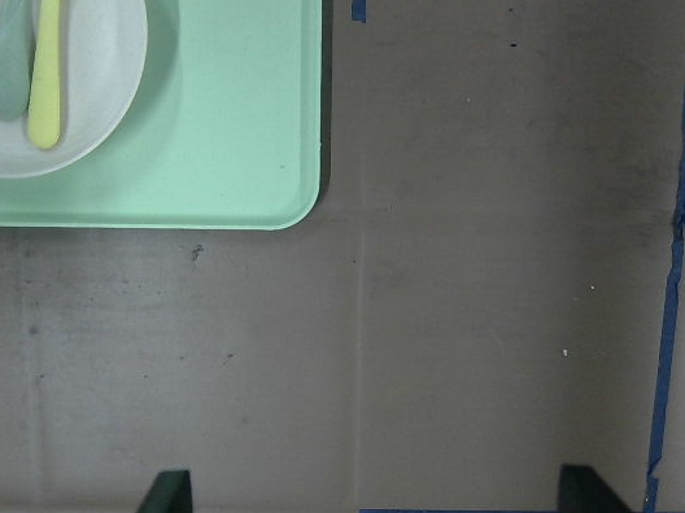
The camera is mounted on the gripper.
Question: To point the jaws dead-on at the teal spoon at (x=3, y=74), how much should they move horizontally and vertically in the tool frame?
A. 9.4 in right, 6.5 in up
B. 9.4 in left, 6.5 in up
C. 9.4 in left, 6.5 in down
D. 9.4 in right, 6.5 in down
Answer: B

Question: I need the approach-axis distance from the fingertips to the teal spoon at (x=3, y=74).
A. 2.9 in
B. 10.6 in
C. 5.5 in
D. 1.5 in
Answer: B

